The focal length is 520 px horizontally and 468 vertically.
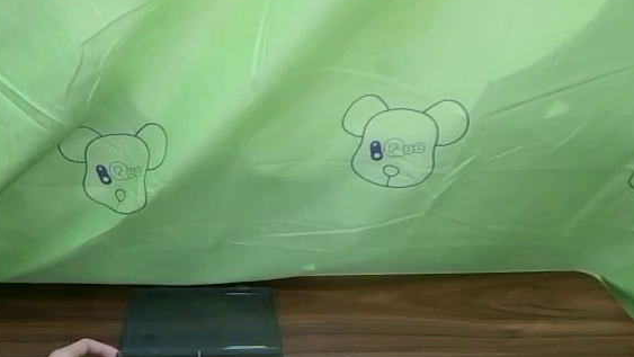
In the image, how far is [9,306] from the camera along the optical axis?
0.66 m

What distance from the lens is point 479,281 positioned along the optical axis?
793 mm

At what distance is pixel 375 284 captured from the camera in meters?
0.76

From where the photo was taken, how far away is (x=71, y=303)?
0.69m

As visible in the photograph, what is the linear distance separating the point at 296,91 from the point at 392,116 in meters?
0.11

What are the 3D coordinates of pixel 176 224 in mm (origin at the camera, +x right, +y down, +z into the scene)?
(-163, 57, 595)

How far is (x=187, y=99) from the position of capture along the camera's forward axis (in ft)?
1.64

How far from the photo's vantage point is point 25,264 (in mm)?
606

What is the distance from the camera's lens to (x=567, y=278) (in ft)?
2.71

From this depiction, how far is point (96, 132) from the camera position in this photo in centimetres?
51.5

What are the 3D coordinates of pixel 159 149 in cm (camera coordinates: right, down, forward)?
(-15.8, -3.4, 52.1)

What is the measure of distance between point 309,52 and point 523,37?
0.624 ft

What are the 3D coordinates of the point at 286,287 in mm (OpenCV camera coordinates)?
(-42, 172, 744)

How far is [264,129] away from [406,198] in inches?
7.83

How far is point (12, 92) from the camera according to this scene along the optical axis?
44.5 centimetres
